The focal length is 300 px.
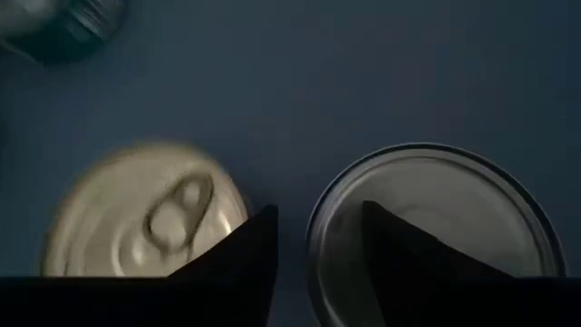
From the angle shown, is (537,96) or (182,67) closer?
(537,96)

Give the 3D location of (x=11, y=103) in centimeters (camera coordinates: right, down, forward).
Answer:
(-16.5, -3.6, 17.1)

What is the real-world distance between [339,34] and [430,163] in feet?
0.259

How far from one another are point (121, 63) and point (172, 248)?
4.91 inches

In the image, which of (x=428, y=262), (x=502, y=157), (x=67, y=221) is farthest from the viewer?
(x=502, y=157)

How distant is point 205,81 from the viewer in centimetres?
15.5

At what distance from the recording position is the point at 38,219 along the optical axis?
0.508 feet

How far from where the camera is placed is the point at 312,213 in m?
0.130

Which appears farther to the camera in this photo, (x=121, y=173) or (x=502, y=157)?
(x=502, y=157)

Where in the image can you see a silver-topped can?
(436, 228)

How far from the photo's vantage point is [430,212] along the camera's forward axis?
0.386 feet

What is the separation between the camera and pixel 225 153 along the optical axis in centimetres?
14.6

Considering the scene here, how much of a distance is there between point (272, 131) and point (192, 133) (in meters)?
0.042

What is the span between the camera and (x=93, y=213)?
0.099 meters

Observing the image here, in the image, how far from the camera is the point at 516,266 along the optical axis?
11.1cm

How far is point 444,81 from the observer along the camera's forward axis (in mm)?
137

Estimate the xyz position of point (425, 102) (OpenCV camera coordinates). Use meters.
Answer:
(0.062, -0.029, 0.137)
